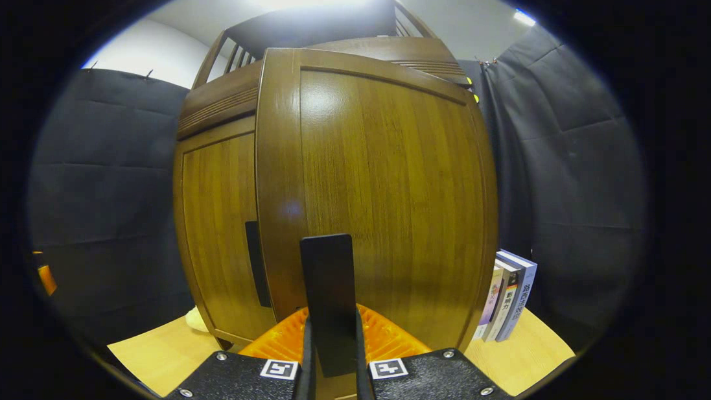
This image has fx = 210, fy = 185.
Question: What's the depth to the door panel located at (385,194)?
Answer: 17.4 cm.

Question: What's the depth to the point at (301,185)?
Answer: 14.8 cm.

Question: What's the depth to the point at (470,218)?
Answer: 21.3 cm.

